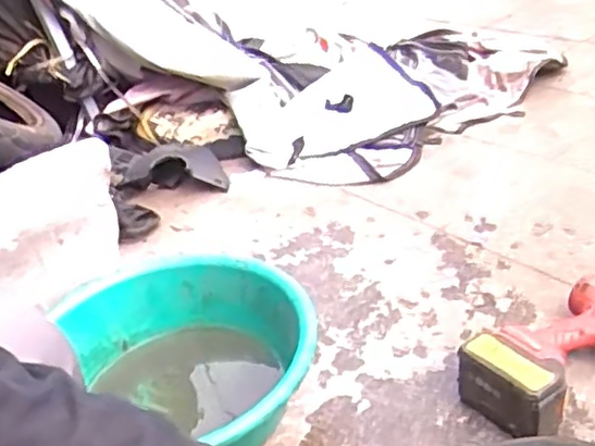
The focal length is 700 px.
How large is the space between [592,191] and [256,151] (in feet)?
2.048

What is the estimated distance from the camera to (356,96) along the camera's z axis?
1.514m

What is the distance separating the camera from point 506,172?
127.9 cm

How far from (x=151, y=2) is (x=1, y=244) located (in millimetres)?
754

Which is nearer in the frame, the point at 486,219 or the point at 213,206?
the point at 486,219

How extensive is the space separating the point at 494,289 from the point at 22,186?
0.717m

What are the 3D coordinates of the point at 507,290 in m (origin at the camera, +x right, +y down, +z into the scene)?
(0.290, 0.094, 0.973)

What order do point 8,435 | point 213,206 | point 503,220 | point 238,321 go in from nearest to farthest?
1. point 8,435
2. point 238,321
3. point 503,220
4. point 213,206

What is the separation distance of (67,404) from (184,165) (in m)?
1.080

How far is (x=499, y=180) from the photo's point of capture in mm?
1255

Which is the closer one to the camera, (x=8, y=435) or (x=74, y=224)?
(x=8, y=435)

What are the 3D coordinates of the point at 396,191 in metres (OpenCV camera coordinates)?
(0.177, -0.055, 1.251)

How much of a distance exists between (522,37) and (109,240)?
1325mm

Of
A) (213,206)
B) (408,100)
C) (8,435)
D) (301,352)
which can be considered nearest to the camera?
(8,435)

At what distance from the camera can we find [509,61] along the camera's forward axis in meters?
1.677

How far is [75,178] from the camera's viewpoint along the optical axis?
41.38 inches

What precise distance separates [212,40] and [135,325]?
76.9 cm

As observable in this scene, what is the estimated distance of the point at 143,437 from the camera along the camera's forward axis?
12.35 inches

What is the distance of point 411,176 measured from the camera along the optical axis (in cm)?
129.5

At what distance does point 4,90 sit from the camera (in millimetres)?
1422

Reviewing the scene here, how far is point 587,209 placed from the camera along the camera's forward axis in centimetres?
111.8

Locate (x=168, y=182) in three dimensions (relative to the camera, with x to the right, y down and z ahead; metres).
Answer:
(-0.258, -0.081, 1.380)

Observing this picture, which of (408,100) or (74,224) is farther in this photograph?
(408,100)
